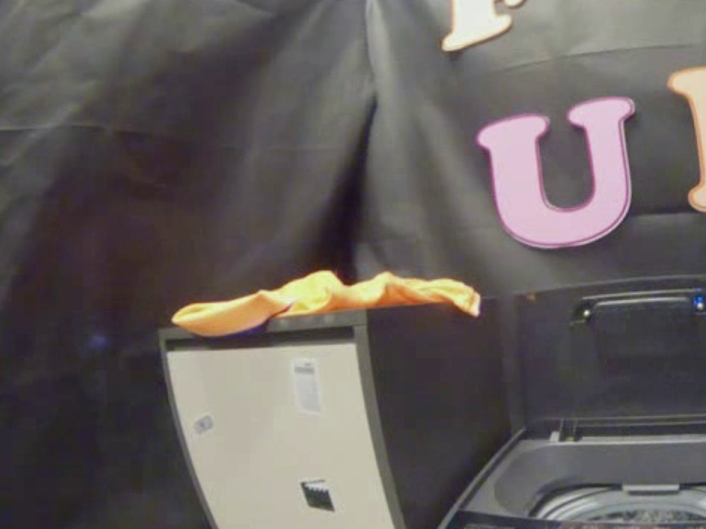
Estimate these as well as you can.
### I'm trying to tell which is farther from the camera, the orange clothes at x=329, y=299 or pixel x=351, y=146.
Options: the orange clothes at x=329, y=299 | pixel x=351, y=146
pixel x=351, y=146

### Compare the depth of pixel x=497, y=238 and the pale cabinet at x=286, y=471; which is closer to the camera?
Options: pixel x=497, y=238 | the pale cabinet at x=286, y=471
the pale cabinet at x=286, y=471

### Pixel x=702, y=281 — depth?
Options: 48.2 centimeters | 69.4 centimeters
48.2 centimeters

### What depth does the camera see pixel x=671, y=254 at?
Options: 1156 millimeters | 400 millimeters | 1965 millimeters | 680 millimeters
680 millimeters

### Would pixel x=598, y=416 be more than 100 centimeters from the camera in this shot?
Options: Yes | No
No

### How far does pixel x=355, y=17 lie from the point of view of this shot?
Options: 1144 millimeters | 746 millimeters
1144 millimeters

